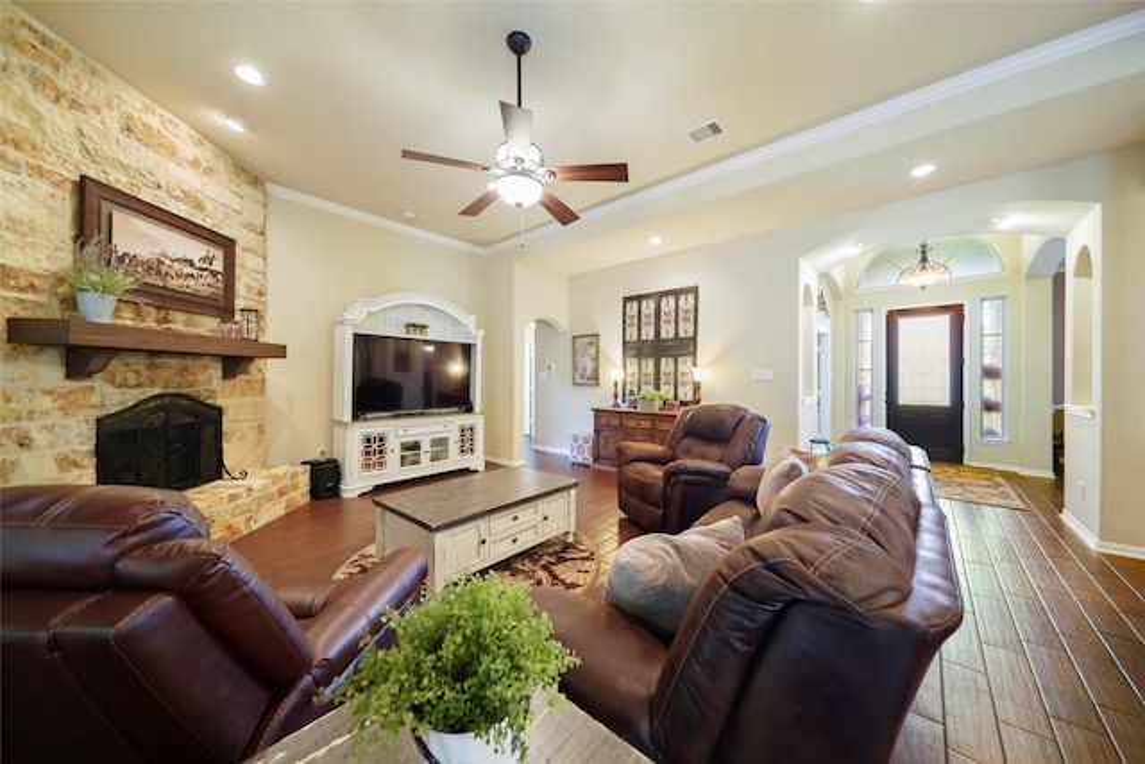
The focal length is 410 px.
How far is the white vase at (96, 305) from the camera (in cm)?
248.6
